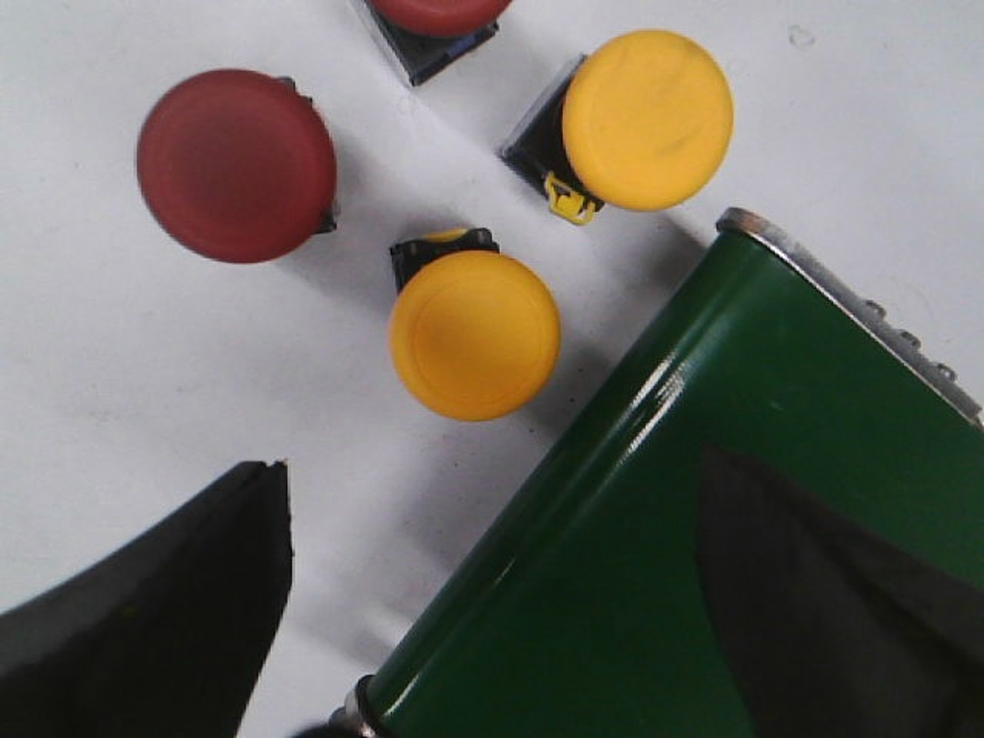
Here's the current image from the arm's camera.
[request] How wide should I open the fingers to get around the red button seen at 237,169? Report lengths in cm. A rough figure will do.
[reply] 4
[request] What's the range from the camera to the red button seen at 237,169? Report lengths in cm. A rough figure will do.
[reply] 15
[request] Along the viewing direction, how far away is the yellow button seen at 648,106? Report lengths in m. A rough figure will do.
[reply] 0.16
